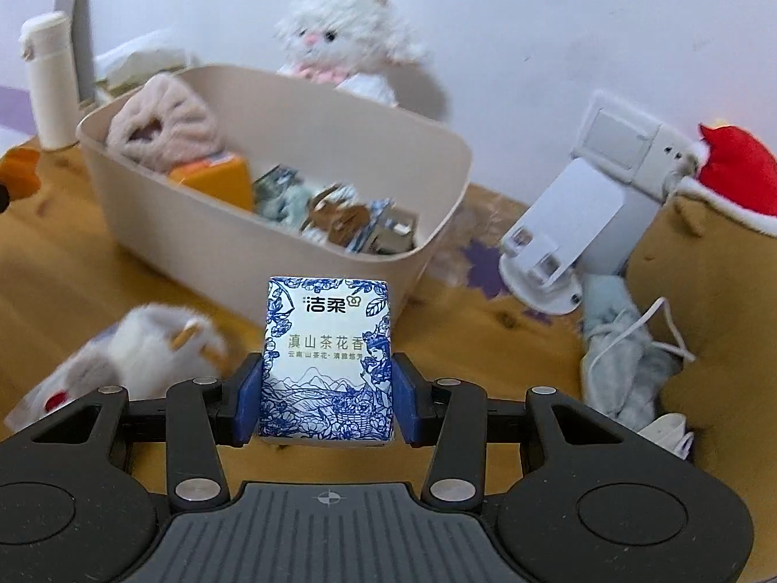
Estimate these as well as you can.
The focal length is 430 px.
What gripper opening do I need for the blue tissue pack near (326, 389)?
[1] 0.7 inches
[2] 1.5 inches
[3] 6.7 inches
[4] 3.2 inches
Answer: 2
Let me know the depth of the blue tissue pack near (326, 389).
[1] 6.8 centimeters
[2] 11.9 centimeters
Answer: 2
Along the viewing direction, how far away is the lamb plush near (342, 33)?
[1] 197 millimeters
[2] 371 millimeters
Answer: 2
